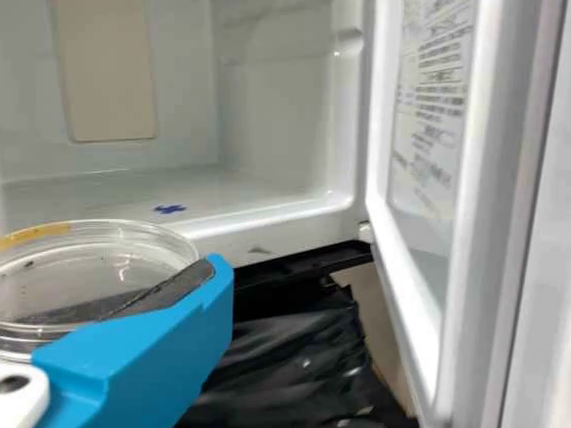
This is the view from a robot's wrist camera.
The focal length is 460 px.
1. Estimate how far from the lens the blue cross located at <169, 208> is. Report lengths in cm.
38.8
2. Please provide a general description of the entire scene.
A blue gripper finger with a dark pad is beside a round transparent dish in front of an open white compartment. The compartment door stands open on the right and bears a sheet or label of printed text, while black plastic material lies below. The interior is otherwise largely bare, apart from a mark on its floor and a beige panel on its back wall.
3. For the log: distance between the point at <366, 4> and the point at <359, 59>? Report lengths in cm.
4.2
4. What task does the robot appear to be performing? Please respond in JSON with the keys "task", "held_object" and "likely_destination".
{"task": "placing a dish inside an open compartment", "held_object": "round clear dish", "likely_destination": "marked spot on the compartment floor"}
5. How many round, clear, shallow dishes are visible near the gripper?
One dish
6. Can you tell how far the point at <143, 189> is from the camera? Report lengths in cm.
45.7
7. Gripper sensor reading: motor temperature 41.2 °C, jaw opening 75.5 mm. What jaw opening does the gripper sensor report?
75.5 mm
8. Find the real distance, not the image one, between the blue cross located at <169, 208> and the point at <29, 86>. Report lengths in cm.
22.5
